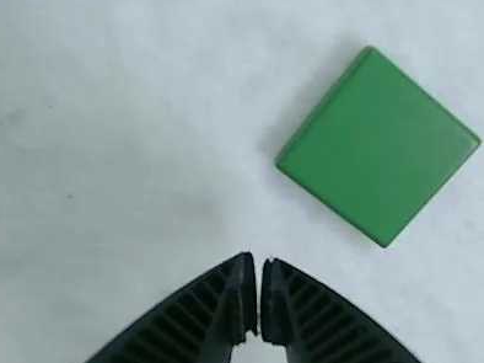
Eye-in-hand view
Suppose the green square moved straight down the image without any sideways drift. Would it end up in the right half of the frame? yes
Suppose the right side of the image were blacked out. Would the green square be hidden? yes
